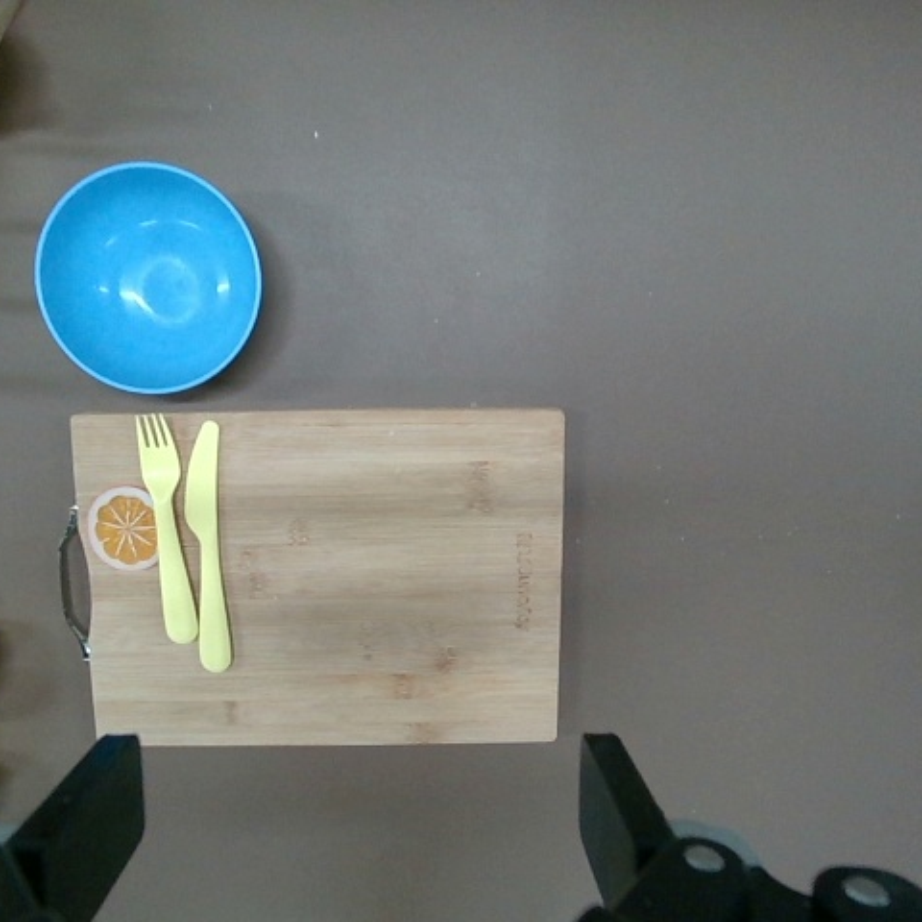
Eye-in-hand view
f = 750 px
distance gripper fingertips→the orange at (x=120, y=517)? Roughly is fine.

It's 38 cm.

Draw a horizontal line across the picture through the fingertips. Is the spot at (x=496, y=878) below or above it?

In the picture, the spot at (x=496, y=878) is below the fingertips.

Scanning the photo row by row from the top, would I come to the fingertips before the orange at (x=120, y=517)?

No.

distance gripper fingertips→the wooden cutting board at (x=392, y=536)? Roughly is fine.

It's 34 cm.

